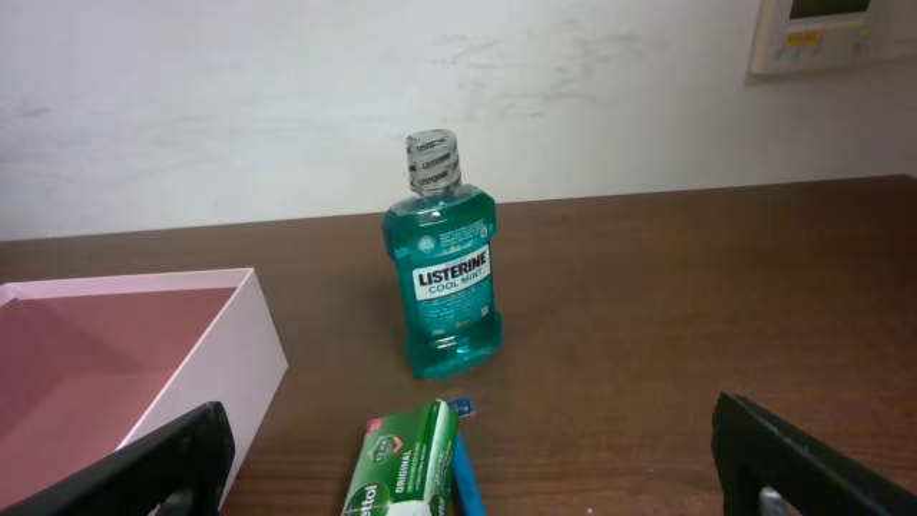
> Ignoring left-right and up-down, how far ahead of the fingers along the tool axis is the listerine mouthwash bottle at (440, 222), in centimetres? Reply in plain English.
Along the tool axis, the listerine mouthwash bottle at (440, 222) sits beyond the tool tip by 20.0 cm.
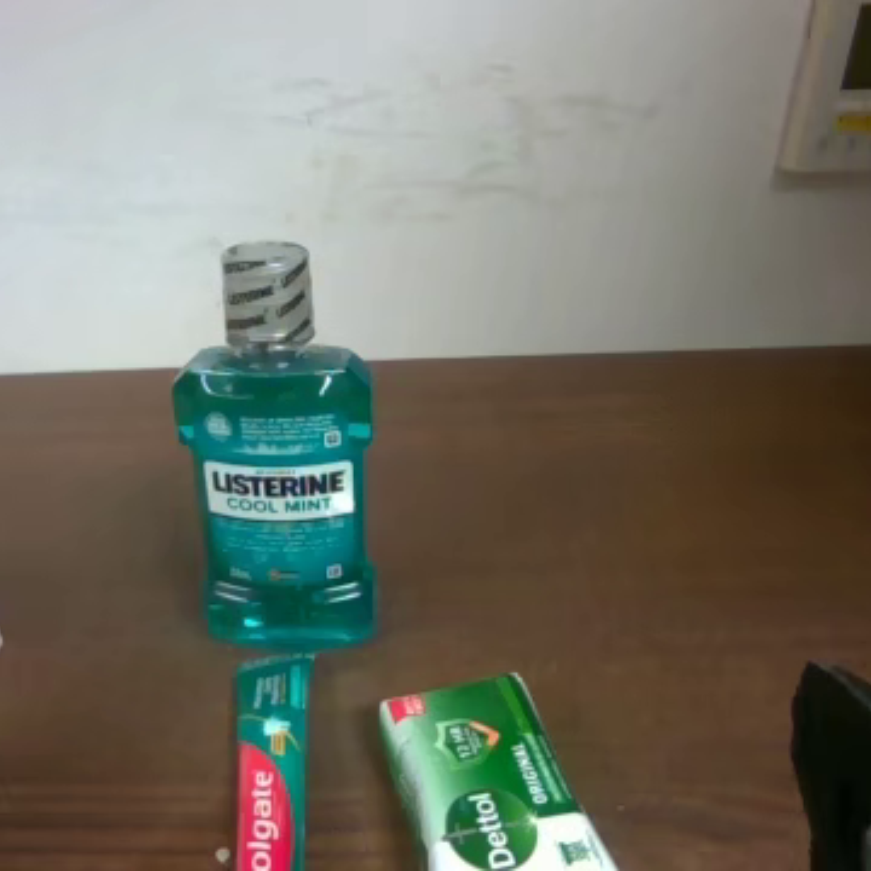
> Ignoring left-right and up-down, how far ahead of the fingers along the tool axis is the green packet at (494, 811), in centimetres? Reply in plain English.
Along the tool axis, the green packet at (494, 811) sits beyond the tool tip by 10.5 cm.
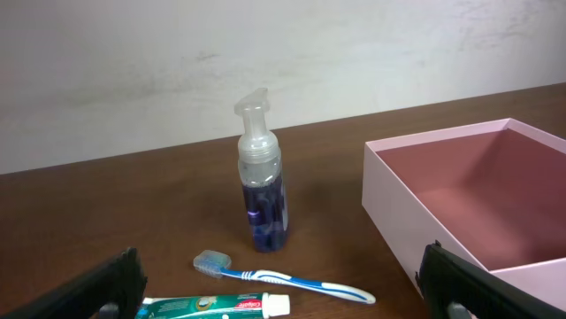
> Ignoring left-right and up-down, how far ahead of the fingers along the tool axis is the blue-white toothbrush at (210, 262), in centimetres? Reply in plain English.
Along the tool axis, the blue-white toothbrush at (210, 262) sits beyond the tool tip by 15.8 cm.
